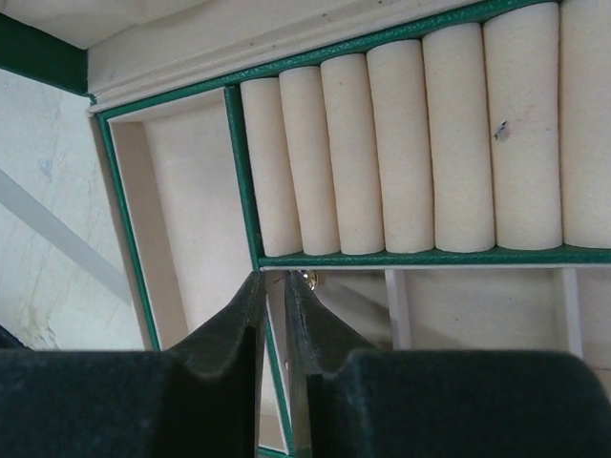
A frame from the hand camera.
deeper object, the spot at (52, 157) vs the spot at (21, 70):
spot at (52, 157)
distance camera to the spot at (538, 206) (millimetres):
114
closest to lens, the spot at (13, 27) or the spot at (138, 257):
spot at (13, 27)
